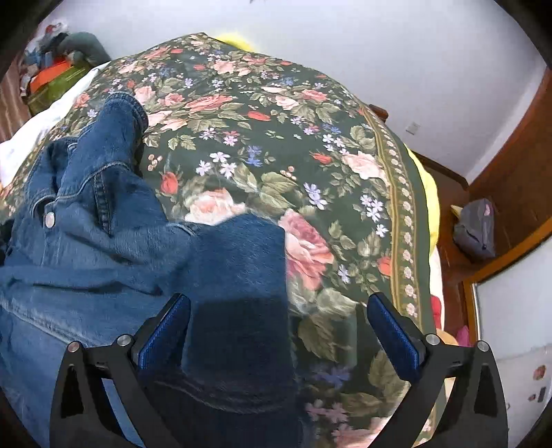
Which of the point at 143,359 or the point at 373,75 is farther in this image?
the point at 373,75

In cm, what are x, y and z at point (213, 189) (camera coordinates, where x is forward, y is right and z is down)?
(15.4, -4.9, -3.3)

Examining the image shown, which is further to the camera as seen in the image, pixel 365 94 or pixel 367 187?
pixel 365 94

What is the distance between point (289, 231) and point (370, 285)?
0.08m

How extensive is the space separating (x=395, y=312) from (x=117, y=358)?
0.384ft

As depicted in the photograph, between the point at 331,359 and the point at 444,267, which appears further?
the point at 444,267

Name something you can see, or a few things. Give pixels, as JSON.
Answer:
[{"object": "jacket", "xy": [103, 248]}, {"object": "grey bag", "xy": [476, 227]}]

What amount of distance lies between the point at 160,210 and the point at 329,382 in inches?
6.58

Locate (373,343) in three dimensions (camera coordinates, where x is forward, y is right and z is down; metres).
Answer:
(0.117, 0.064, 0.074)

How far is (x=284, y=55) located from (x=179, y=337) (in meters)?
1.31

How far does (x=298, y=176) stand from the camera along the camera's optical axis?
7.38 inches

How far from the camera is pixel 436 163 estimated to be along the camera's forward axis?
134.4 centimetres

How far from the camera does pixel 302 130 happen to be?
0.756 feet

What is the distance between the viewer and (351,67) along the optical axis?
89.1cm

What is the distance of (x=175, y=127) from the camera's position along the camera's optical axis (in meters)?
0.18

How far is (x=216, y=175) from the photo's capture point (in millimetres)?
157

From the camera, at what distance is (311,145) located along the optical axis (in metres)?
0.22

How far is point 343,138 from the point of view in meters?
0.24
